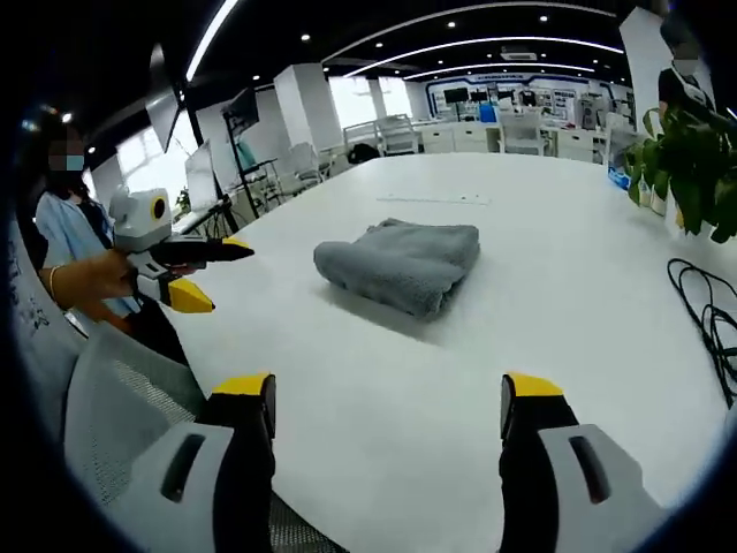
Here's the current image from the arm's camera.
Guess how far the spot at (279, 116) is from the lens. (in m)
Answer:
4.248 metres.
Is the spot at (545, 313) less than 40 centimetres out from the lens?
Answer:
Yes.
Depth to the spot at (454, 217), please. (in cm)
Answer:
45.5 centimetres.
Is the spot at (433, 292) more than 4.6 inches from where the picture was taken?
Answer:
Yes.
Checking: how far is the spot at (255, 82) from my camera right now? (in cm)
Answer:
335.3 centimetres.
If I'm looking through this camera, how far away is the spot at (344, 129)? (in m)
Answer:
2.791 metres.
